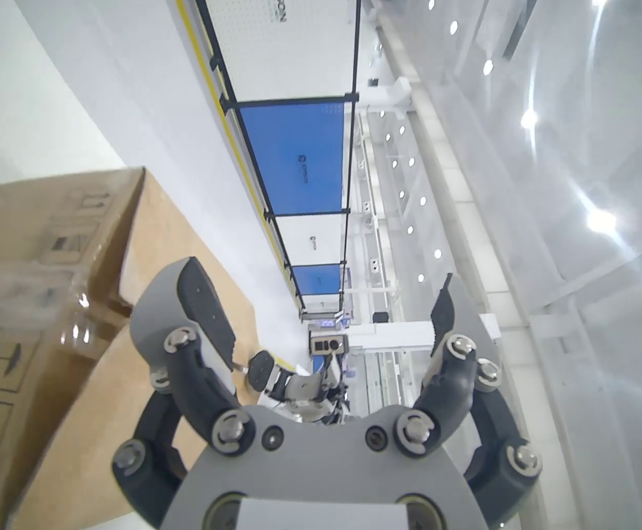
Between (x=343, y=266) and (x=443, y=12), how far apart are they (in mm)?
10170

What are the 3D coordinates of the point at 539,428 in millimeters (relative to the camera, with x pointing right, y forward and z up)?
(5509, 5661, -4158)

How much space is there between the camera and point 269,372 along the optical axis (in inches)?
14.38

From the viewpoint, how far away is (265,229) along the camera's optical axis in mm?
3435

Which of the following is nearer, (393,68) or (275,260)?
(275,260)

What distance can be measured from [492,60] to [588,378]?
29.002 feet

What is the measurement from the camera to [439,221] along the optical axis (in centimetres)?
886.7

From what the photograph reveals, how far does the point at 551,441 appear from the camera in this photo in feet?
17.982

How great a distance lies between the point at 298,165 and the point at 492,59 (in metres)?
8.071

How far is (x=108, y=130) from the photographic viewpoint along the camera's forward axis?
102.1 cm

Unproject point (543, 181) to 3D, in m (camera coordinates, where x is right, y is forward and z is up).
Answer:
(5.710, 5.897, 2.160)

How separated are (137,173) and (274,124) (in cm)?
243.6

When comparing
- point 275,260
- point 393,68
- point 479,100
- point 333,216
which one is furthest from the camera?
point 393,68

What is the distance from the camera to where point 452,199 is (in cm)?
783.5

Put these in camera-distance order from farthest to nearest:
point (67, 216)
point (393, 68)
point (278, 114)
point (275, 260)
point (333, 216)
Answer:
1. point (393, 68)
2. point (275, 260)
3. point (333, 216)
4. point (278, 114)
5. point (67, 216)

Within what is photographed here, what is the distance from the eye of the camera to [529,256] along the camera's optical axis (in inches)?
260.26

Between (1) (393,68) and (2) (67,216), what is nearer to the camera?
(2) (67,216)

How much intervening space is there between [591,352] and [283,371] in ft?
27.067

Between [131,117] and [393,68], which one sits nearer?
[131,117]

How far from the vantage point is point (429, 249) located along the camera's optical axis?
8629 mm

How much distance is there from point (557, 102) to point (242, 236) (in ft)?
25.626

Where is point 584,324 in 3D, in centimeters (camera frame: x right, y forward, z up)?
(641.2, 542.0, -146.3)

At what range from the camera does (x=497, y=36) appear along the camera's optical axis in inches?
241.94
